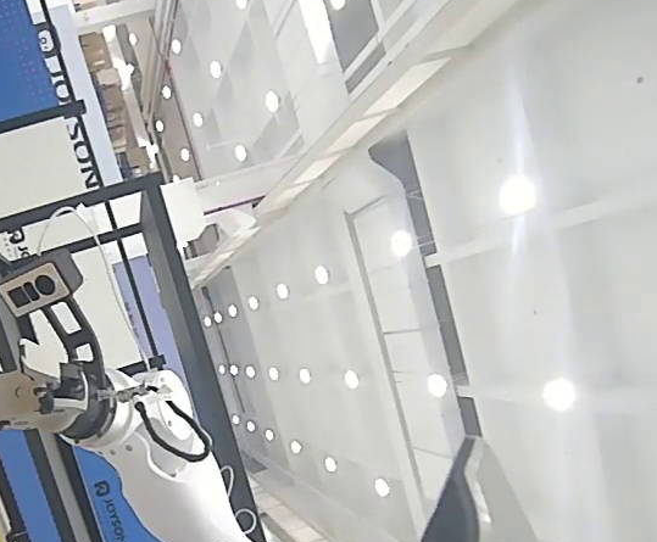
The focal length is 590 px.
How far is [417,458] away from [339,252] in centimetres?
220.0

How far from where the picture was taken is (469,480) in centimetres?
11.0

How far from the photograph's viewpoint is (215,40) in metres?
6.084

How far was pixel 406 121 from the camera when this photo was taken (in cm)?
580.8

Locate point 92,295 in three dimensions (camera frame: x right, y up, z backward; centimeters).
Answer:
(-125.2, -9.4, -304.3)

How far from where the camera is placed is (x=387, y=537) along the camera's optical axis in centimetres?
595.7

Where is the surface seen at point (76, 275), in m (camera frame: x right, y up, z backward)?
(-0.207, 0.002, -0.471)

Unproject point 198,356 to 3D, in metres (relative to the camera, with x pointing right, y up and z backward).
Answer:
(-0.231, -0.148, -1.054)

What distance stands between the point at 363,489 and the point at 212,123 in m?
4.087

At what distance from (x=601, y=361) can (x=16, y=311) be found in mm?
5086

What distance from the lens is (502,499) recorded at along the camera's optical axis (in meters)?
0.107

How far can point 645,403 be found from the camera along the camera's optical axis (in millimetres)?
4704

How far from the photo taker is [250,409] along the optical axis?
251.92 inches

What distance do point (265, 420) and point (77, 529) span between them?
560.2 cm

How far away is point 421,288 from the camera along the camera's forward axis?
5.769 meters

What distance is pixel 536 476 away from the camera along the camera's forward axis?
5.239 meters
